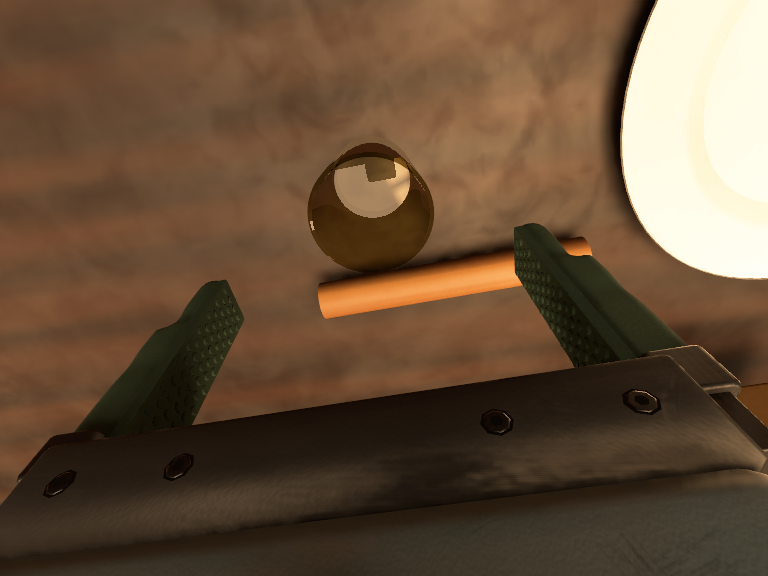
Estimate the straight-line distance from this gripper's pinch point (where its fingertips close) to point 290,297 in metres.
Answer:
0.15

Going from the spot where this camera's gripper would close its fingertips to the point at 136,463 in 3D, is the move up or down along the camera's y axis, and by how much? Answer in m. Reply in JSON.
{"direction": "down", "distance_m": 0.034}

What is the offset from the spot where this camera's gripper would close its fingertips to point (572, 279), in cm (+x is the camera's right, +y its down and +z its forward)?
(5.7, 0.3, -4.6)

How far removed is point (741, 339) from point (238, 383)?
419 millimetres

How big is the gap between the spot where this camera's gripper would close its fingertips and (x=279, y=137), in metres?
0.13

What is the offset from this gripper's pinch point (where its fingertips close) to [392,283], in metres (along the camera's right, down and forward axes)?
(0.011, 0.002, 0.106)

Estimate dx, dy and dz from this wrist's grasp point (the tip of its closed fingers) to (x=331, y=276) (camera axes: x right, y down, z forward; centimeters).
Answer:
(-3.3, -0.3, 12.8)

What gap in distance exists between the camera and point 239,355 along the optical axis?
317mm

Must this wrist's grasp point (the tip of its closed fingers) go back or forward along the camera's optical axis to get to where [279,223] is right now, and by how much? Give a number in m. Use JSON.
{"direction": "forward", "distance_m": 0.106}

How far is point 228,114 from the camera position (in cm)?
22.4

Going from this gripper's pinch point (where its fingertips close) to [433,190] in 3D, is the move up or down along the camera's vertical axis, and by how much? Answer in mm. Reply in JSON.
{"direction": "up", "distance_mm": 58}

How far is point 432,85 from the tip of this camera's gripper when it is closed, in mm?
131

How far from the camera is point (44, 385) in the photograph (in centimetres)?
33.0

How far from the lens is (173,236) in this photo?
0.26 metres

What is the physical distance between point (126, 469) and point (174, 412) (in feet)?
0.16

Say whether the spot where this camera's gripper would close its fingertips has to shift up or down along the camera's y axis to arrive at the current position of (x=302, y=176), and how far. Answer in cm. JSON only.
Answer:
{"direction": "up", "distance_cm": 6.5}

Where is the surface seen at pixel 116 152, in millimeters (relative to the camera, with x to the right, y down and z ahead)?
(-161, -82, 234)

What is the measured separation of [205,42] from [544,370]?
0.33 meters

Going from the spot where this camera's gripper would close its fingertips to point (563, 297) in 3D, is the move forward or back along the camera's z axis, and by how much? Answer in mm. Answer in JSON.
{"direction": "back", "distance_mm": 47}

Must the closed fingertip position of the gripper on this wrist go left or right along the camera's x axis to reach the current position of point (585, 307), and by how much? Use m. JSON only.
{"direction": "right", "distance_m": 0.055}
